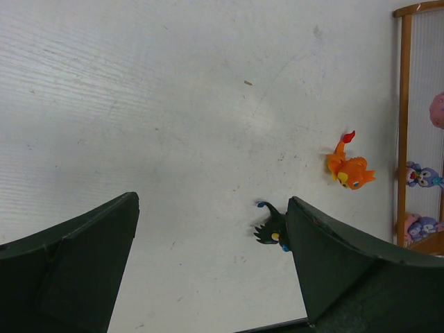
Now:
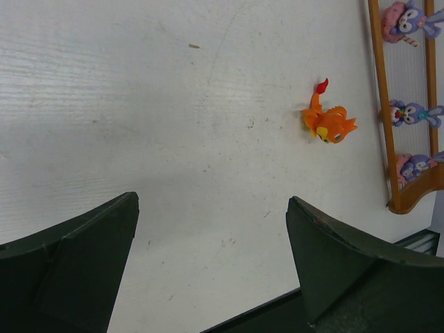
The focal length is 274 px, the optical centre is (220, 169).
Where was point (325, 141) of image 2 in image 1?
[344, 185]
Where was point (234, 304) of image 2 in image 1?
[232, 321]
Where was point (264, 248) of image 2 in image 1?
[270, 273]
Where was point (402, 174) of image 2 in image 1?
[409, 232]
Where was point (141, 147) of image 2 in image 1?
[187, 158]
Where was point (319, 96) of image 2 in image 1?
[344, 144]
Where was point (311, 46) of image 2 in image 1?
[345, 100]
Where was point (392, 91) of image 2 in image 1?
[411, 153]
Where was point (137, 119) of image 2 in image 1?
[189, 134]
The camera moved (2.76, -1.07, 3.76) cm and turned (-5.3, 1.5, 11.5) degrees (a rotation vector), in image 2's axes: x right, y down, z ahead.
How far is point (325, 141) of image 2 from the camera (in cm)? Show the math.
In image 1: (344, 185)
Lens distortion: small
With the camera's turn undone = (344, 185) rotated by (5.3, -1.5, -11.5) degrees = (334, 136)
Shift in x = 334 − 325 = 9 px, too small to triangulate
Estimated depth ≈ 36.1 cm
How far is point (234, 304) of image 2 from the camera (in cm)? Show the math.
In image 1: (232, 321)
Lens distortion: small
With the camera's turn undone = (232, 321) rotated by (5.3, -1.5, -11.5) degrees = (251, 285)
Shift in y = 285 − 304 = -19 px
Pixels from centre = 285 − 169 = 116 px
Depth = (focal length × move down − pixels from centre × move ahead) / shift = (274 × (-1.07) − 116 × 3.76) / (-19) = (-293.18 − 436.16) / (-19) = -729.34 / (-19) = 38.4 cm
